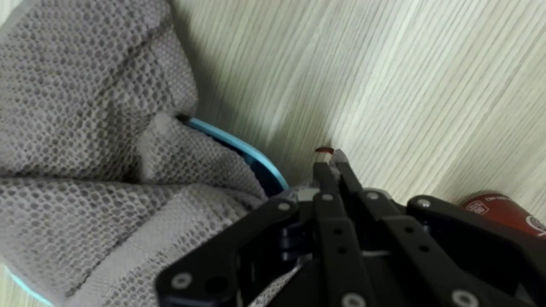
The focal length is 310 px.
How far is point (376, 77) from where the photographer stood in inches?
8.03

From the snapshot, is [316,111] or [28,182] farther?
[316,111]

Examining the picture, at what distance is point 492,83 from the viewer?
0.21 meters

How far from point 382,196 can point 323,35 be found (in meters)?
0.11

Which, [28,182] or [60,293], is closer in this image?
[28,182]

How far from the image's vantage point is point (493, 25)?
0.19 meters

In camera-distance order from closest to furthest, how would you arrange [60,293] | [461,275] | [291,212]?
[461,275] → [291,212] → [60,293]

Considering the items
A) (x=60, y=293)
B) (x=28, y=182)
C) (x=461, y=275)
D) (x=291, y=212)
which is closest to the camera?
(x=461, y=275)

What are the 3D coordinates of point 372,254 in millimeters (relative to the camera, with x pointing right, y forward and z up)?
(29, 95, -32)

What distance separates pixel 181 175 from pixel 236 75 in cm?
7.2

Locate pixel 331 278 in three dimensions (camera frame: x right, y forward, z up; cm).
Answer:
(1.3, 7.5, -3.1)

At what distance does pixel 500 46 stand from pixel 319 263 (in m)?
0.20

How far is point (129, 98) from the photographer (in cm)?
17.3

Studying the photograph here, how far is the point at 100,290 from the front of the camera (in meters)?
0.18

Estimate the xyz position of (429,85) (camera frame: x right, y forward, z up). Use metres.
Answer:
(0.102, 0.208, 0.043)

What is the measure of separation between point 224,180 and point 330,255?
4.21 inches

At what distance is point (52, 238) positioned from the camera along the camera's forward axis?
0.17 m

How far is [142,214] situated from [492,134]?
0.789 ft

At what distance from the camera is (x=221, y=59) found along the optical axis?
0.638 feet

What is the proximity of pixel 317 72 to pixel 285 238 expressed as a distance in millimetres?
122

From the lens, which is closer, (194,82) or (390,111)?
(194,82)

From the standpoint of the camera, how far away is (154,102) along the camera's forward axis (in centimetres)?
17.7

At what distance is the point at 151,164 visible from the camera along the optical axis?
17.7cm
